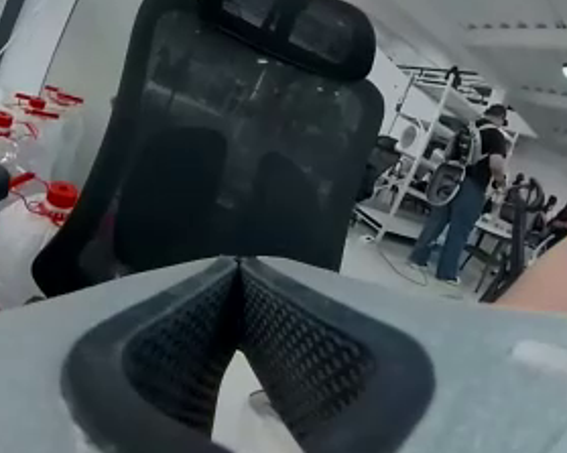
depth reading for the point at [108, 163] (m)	0.39
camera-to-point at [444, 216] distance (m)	3.00
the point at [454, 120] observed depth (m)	3.76
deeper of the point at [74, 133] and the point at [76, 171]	point at [76, 171]
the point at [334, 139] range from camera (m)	0.56
